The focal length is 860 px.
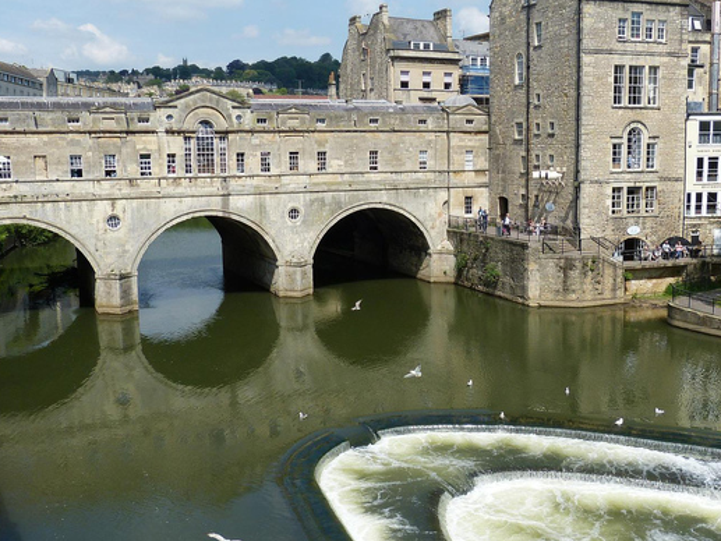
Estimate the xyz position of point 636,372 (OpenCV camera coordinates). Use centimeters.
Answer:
(899, 334, 2743)

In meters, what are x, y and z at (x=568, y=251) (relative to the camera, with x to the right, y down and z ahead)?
(9.24, -0.84, 37.71)

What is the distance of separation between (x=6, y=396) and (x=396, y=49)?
35.3m

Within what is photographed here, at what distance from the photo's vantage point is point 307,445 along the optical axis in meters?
21.8

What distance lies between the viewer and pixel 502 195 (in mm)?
43937

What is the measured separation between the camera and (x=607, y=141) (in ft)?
127

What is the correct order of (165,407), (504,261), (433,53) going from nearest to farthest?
(165,407) → (504,261) → (433,53)

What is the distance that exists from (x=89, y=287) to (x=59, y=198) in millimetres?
6287

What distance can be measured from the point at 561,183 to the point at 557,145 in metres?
1.83

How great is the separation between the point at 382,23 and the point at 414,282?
19.0 m

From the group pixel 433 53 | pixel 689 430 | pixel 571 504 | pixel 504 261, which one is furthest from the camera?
pixel 433 53

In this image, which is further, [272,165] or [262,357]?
[272,165]

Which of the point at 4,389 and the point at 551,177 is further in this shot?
the point at 551,177

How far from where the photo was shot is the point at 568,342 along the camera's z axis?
104 feet

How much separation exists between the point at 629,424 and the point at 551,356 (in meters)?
7.40

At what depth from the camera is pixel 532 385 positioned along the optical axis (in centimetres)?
2623

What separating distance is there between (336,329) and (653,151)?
689 inches

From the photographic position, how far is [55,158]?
35.8 m

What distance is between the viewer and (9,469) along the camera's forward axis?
21.0 meters

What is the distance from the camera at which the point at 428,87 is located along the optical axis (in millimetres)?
55926

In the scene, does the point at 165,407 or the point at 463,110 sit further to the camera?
the point at 463,110

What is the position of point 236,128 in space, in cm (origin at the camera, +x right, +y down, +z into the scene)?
(-557, -637, 3906)

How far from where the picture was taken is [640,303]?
36697 millimetres
